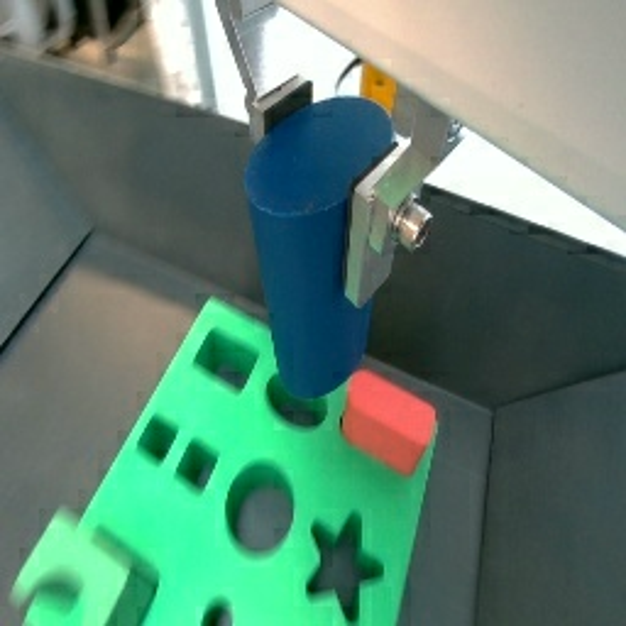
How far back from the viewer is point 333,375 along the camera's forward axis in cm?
17.8

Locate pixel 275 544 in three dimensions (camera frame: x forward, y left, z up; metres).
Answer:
(0.321, 0.026, -0.147)

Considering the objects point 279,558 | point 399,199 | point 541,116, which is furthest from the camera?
point 279,558

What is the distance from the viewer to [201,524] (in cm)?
28.3

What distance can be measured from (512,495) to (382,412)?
0.15 metres

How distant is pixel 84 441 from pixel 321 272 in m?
0.33

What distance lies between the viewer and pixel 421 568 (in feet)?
1.04

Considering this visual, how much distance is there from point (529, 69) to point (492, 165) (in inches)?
20.84

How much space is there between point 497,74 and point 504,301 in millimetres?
288

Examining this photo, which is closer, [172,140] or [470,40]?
[470,40]

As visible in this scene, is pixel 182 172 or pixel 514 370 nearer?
pixel 514 370

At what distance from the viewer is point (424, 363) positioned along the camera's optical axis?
0.38 meters

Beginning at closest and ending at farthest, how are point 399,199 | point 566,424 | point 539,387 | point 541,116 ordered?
point 541,116
point 399,199
point 566,424
point 539,387

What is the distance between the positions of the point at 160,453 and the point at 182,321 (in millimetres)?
117

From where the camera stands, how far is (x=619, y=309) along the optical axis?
11.07 inches

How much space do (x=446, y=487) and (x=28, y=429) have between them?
398 millimetres

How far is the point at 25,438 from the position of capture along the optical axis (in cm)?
36.1

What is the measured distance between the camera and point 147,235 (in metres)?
0.45

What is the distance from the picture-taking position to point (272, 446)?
1.016 ft

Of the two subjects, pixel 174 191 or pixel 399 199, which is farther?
pixel 174 191

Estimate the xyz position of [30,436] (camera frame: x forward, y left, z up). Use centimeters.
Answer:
(36.2, 26.4, -8.9)

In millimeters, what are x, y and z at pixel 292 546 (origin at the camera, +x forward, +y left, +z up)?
(277, 10, -128)

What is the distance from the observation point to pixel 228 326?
0.36 metres
